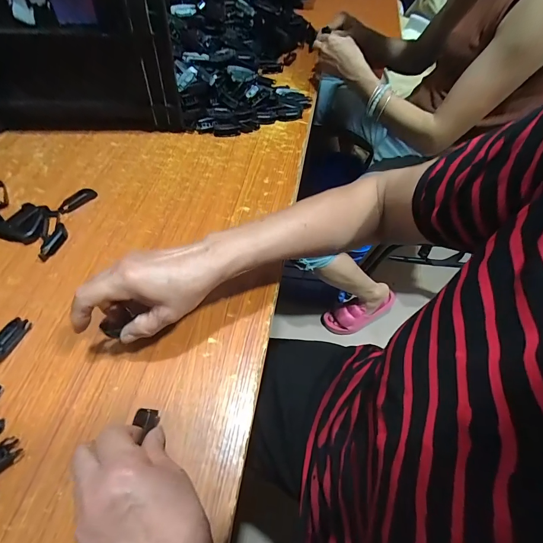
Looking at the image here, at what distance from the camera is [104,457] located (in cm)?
24.3

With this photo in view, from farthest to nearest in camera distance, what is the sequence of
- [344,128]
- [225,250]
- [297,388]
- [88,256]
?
[344,128] > [297,388] > [88,256] > [225,250]

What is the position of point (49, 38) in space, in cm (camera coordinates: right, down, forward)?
(-30.1, -31.6, 44.8)

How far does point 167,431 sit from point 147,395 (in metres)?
0.044

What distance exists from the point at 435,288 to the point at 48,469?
1160 millimetres

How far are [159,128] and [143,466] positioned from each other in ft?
1.756

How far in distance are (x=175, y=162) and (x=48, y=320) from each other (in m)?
0.308

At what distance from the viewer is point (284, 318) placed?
3.446ft

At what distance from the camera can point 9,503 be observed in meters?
0.283

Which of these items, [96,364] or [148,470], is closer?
[148,470]

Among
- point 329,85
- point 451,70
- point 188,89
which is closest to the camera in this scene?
point 188,89

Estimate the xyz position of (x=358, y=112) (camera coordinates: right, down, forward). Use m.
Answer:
(0.263, -0.479, 0.993)

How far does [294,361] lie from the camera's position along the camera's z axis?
1.615ft

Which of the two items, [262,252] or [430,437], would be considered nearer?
[430,437]

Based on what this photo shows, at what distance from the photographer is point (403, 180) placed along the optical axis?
352 millimetres

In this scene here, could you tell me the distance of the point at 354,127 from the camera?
0.890 metres

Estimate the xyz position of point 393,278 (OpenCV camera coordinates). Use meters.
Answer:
(0.429, 0.024, 1.162)

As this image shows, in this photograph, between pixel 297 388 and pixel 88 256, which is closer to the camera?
pixel 88 256

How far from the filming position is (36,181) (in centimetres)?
50.1

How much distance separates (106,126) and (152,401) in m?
0.486

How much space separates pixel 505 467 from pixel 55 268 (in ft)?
1.572

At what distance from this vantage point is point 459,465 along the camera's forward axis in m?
0.204

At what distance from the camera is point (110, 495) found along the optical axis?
0.725 ft
